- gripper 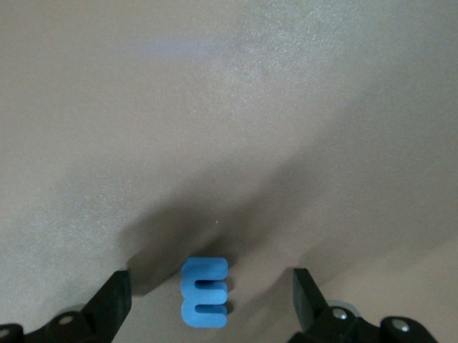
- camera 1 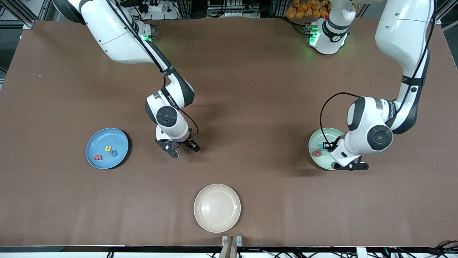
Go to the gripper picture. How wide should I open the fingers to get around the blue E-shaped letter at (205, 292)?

Something like 0.9 inches.

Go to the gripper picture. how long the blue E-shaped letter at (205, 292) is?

Roughly 1.5 inches.

